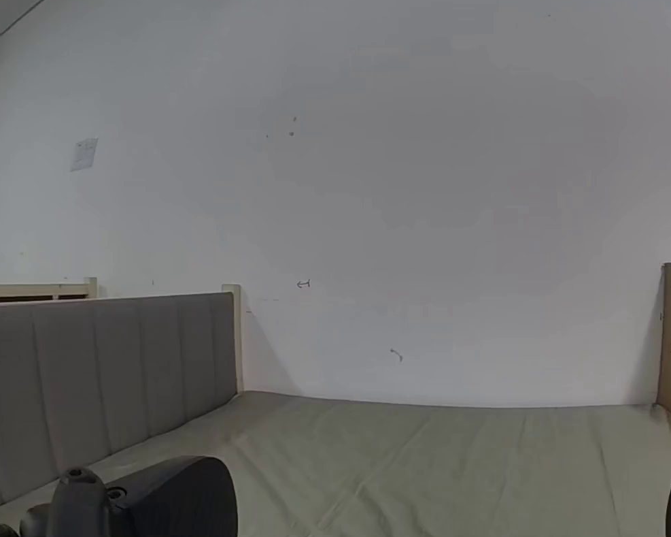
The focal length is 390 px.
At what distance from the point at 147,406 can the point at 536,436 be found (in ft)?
3.355

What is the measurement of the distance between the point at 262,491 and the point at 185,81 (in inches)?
64.61

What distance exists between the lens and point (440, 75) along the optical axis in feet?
4.047

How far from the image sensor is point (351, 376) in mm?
1299

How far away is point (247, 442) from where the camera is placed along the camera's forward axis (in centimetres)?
91.7

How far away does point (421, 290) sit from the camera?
4.039 ft

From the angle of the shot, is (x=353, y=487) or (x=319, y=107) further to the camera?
(x=319, y=107)

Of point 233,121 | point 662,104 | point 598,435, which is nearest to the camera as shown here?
point 598,435

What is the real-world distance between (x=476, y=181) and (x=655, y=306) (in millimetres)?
759

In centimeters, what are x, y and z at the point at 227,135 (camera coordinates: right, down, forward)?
(-45.7, -52.3, 149.4)

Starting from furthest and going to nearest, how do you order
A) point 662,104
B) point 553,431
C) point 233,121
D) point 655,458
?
point 233,121
point 662,104
point 553,431
point 655,458

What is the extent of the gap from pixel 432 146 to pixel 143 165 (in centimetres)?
127.2

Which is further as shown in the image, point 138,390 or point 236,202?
point 236,202

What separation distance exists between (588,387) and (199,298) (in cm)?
129.9

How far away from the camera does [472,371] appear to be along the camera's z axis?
1.167m

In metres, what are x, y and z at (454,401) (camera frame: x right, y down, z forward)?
(0.376, 0.445, 1.183)

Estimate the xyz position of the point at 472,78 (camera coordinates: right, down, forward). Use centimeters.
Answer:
(44.6, -67.9, 119.5)

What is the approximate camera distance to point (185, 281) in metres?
1.527

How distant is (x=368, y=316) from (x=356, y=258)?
7.78 inches

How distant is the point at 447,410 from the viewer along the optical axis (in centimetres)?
113.1

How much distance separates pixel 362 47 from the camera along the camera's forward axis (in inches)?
52.57

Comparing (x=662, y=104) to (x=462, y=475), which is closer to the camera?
(x=462, y=475)

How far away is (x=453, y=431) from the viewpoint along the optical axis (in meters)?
0.948
